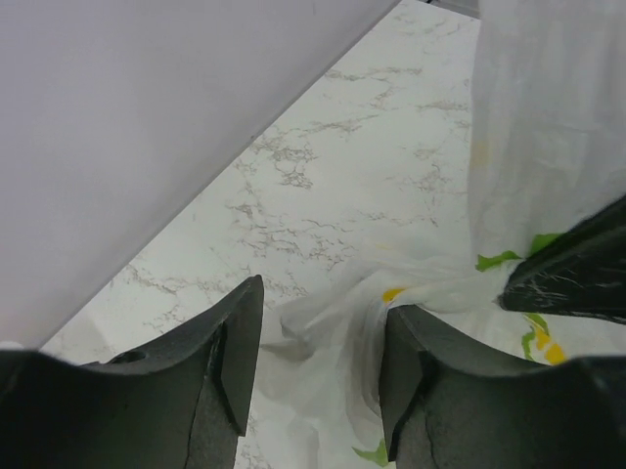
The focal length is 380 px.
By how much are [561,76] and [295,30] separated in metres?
0.551

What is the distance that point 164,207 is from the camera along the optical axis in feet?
1.862

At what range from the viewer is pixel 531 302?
0.129m

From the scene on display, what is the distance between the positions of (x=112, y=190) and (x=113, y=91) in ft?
0.420

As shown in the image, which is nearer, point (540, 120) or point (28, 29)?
point (540, 120)

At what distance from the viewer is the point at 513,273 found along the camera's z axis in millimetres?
128

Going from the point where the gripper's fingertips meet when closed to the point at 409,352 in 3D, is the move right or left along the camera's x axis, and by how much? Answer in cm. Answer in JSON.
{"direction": "right", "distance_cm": 2.2}

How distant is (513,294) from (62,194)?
1.633 feet

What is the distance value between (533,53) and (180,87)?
48.1 centimetres

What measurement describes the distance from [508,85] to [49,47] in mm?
439

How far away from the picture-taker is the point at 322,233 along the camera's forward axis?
0.485 metres

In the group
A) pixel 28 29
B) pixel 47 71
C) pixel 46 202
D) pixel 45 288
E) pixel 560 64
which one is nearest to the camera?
pixel 560 64

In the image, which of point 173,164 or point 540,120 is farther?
point 173,164

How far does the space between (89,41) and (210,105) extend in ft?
0.539

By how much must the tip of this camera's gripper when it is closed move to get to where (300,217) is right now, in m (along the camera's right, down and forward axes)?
(-0.022, -0.043, 0.356)

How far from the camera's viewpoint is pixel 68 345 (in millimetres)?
518

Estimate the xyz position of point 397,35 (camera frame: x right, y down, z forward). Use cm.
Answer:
(12.5, -31.8, 60.3)

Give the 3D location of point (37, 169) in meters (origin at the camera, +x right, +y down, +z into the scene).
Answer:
(-0.311, -0.074, 0.419)

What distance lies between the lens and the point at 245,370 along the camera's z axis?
116mm

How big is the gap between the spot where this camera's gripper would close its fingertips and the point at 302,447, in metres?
0.306

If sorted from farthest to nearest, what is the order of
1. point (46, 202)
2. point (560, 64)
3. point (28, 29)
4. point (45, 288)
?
point (45, 288) → point (46, 202) → point (28, 29) → point (560, 64)

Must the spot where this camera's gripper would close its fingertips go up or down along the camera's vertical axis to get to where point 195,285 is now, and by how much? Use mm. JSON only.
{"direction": "down", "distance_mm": 47}

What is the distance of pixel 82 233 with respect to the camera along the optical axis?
49.8 cm

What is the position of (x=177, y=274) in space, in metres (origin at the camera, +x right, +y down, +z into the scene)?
(-0.192, 0.052, 0.520)

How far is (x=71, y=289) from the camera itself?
532mm

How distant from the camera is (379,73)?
579mm

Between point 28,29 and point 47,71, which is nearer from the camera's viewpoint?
point 28,29
